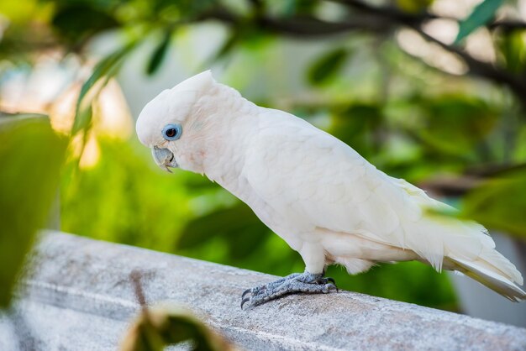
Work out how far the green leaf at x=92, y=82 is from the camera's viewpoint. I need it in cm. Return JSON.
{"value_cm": 82.1}

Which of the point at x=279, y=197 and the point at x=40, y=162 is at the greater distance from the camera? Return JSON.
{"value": "point at x=279, y=197"}

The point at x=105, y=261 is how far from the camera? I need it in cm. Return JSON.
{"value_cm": 103.8}

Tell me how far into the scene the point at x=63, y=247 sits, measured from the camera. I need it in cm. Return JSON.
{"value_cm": 110.6}

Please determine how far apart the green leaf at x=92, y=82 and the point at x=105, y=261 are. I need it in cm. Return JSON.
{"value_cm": 27.7}

